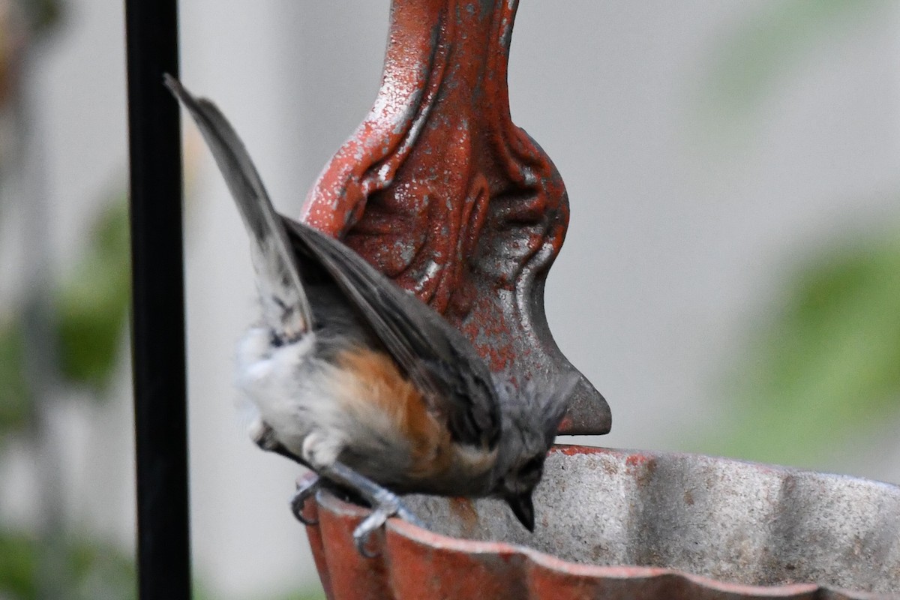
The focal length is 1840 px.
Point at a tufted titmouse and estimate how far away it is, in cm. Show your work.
Position in the image: (370, 370)
Endpoints: (166, 76), (529, 529)
Size in pixels = sqrt((529 - 166)^2 + (529 - 76)^2) = 580 px
True size ≈ 13.5 cm
Depth = focal length * true size / size in pixels = 1840 * 13.5 / 580 = 42.8 cm
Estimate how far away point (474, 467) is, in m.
0.439
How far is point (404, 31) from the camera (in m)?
0.451
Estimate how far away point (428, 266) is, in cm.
45.5
